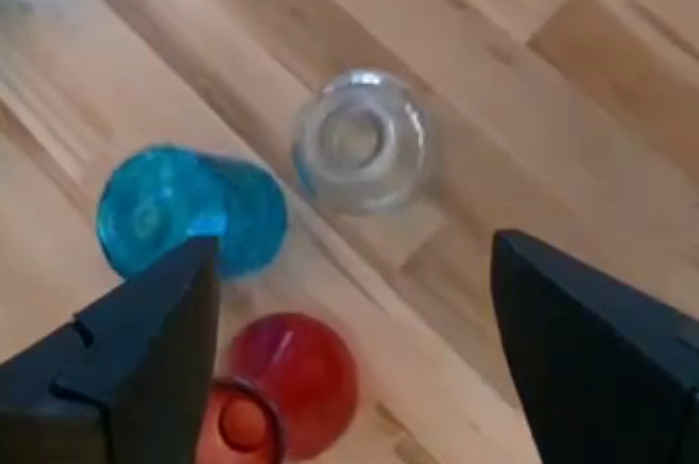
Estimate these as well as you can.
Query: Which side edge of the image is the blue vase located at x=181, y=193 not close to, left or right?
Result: Right
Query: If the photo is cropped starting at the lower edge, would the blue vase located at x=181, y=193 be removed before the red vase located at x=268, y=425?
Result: No
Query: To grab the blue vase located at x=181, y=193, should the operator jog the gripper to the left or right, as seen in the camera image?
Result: Left
